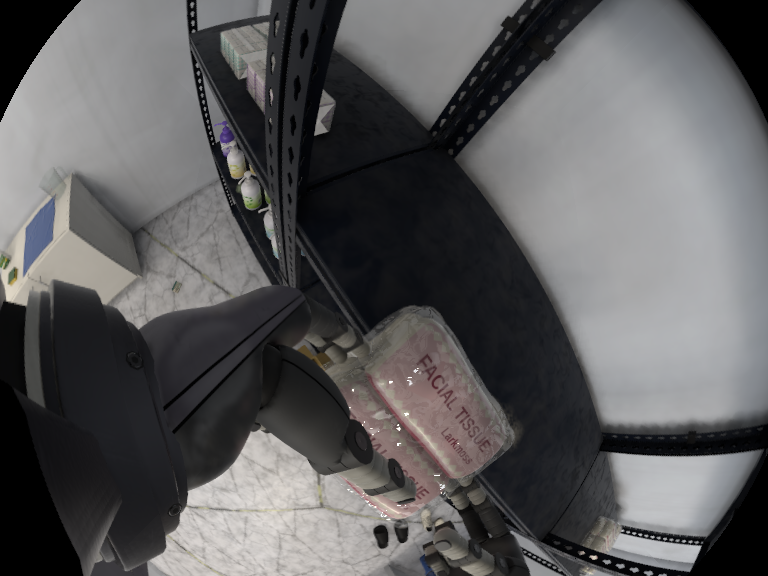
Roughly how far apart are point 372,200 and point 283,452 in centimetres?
155.4

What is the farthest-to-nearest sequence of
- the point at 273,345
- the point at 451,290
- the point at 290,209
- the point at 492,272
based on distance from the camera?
1. the point at 492,272
2. the point at 451,290
3. the point at 290,209
4. the point at 273,345

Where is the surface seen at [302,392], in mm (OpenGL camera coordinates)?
(-25, -32, -69)

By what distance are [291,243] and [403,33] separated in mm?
514

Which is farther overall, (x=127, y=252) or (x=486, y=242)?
(x=127, y=252)

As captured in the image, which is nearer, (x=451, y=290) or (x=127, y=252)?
(x=451, y=290)

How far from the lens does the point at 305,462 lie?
4.112 feet

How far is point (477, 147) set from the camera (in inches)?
16.57

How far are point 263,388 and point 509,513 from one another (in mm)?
586

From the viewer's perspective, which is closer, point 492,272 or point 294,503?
point 492,272

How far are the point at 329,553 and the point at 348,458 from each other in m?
2.132

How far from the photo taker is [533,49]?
0.197 meters

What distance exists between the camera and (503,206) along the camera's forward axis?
45.5cm

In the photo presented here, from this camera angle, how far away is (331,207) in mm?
331

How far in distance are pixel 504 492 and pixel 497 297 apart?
1.158ft

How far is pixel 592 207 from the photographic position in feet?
0.996

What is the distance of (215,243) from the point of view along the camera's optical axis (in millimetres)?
1409

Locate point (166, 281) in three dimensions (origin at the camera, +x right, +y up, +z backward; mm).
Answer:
(-1437, 43, -1228)

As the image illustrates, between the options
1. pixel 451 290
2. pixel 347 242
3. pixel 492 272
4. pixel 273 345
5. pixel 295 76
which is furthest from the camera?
pixel 492 272

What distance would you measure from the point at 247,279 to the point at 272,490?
54.42 inches

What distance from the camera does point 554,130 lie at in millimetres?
285

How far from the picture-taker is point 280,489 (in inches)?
44.91

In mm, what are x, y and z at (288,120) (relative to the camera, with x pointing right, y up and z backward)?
(-81, 141, -169)
